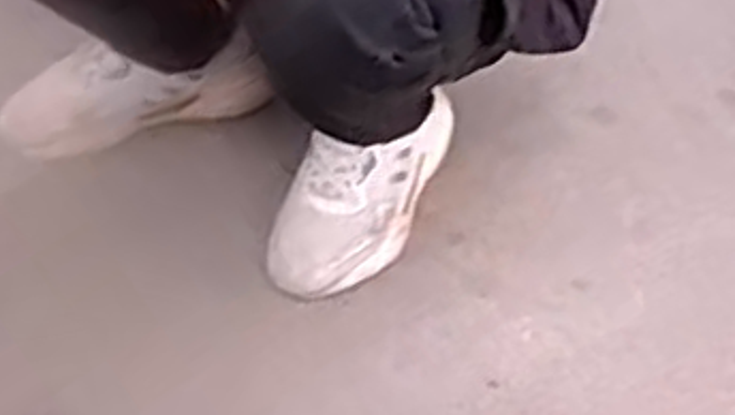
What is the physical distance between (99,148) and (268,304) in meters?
0.224

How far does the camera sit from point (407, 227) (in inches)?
42.41

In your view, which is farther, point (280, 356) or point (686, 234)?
point (686, 234)

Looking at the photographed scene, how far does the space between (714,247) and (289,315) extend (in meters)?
0.397

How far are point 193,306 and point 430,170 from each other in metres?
0.255

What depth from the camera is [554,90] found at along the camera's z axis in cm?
123.4

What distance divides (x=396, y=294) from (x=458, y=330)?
66 millimetres

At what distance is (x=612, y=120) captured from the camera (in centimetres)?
122.3

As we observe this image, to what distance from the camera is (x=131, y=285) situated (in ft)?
3.407

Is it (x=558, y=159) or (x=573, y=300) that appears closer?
(x=573, y=300)

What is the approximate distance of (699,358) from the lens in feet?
3.262

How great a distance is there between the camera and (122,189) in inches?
42.71

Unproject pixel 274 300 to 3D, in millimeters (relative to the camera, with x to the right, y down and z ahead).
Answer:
(-81, 81, 1032)

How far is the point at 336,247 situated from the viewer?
3.409ft

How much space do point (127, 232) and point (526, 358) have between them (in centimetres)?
36.9

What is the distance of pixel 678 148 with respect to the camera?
3.984ft

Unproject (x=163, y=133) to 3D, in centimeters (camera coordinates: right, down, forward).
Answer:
(-19.0, -6.8, 111.1)

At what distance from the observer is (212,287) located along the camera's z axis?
104.1 centimetres

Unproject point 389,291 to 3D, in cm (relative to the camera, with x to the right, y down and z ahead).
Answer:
(1.9, 7.4, 104.4)

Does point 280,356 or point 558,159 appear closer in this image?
point 280,356

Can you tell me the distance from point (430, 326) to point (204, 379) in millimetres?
196
